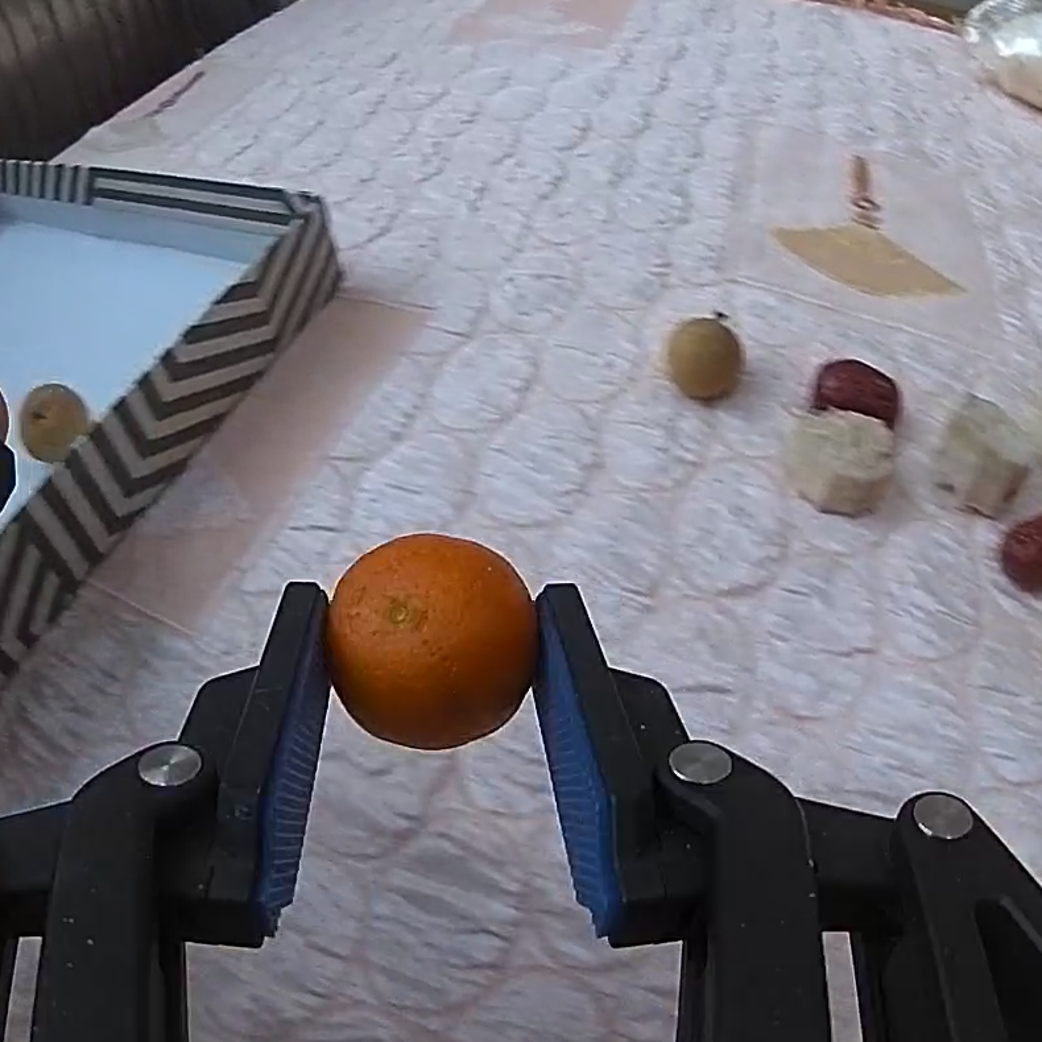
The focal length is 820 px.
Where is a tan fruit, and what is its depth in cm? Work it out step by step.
Location: (702, 355)
Opposite edges: (697, 317), (711, 403)
Size in pixels = sqrt((711 - 697)**2 + (403 - 317)**2) = 87 px
Actual size ~ 2.5 cm
Depth = focal length * actual size / size in pixels = 820 * 2.5 / 87 = 23.6 cm
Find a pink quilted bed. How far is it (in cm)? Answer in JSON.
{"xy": [540, 154], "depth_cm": 34.3}
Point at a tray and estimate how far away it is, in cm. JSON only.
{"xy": [145, 445], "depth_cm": 21.8}
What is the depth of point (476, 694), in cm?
10.5
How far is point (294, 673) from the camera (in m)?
0.097
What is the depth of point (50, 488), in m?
0.190
